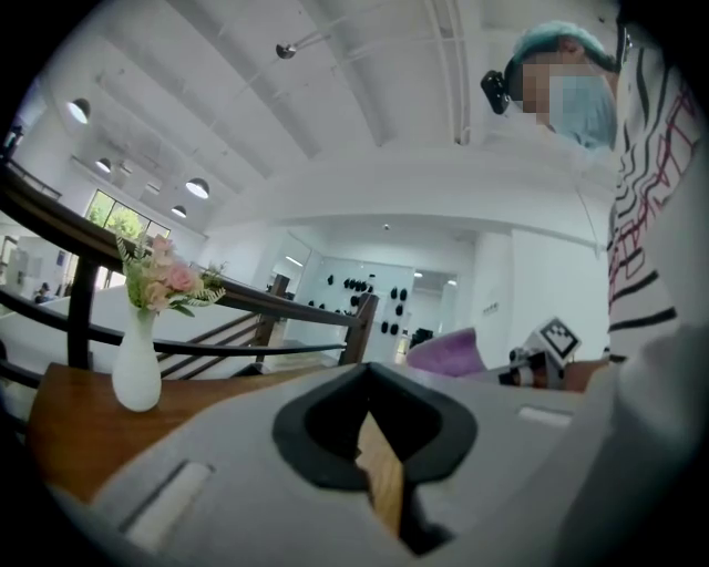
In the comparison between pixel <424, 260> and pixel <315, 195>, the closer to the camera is pixel <315, 195>.
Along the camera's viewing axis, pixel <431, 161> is 7.2 feet out.
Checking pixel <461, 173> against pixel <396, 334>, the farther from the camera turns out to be pixel <396, 334>.
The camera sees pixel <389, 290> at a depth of 13.7 feet.
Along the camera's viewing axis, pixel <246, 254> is 10.8 feet out.
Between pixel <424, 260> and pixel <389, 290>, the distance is 3.8 feet.
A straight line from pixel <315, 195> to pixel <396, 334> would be 11.2 feet long.
